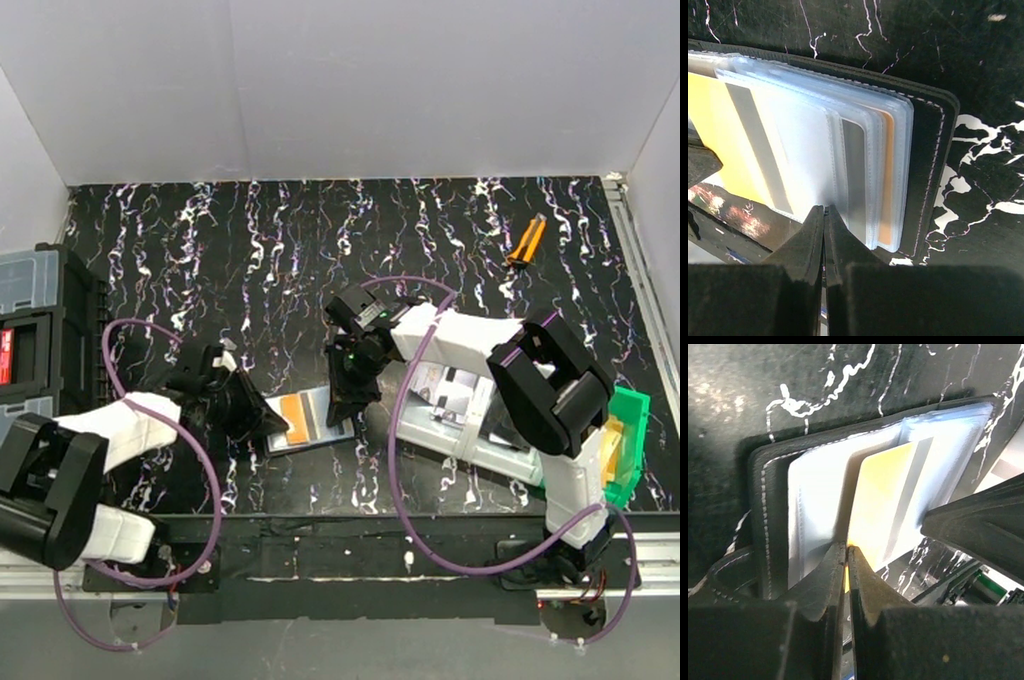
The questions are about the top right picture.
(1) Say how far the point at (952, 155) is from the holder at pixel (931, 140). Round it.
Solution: The Euclidean distance from the point at (952, 155) to the holder at pixel (931, 140) measures 1 centimetre.
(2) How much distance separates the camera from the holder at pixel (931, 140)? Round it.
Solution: The z-distance from the camera to the holder at pixel (931, 140) is 10 centimetres.
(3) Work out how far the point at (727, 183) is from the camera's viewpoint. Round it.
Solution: Relative to the camera, the point at (727, 183) sits at a depth of 18 centimetres.
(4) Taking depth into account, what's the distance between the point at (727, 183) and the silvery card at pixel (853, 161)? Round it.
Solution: The straight-line distance between the point at (727, 183) and the silvery card at pixel (853, 161) is 10 centimetres.
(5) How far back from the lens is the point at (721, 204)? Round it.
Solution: In camera coordinates, the point at (721, 204) has a depth of 25 centimetres.
